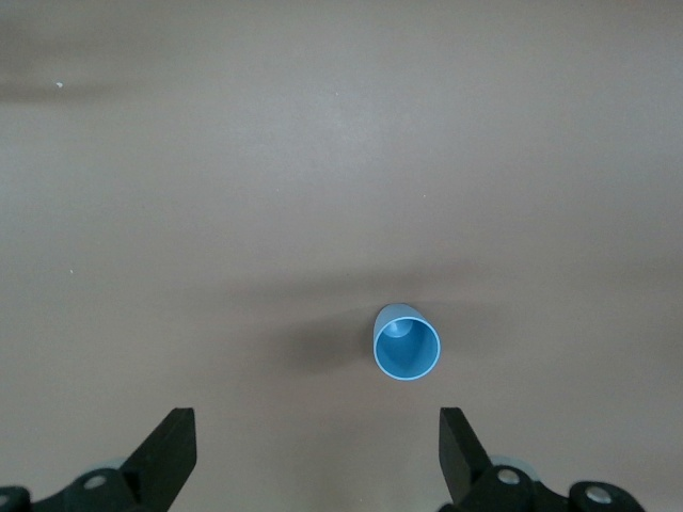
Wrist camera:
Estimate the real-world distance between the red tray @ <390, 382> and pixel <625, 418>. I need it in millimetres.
Red tray not visible
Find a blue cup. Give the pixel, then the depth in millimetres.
<406, 346>, 562 millimetres
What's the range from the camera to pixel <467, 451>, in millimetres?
Around 117 millimetres
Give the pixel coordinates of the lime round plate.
Not found
